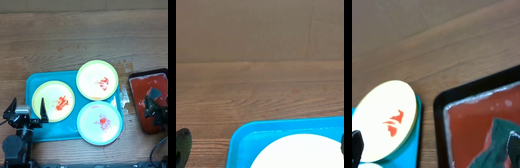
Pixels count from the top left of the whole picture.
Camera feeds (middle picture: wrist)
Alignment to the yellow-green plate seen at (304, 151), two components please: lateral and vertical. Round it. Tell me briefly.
Move the gripper 0.06 m to the right and 0.14 m down.

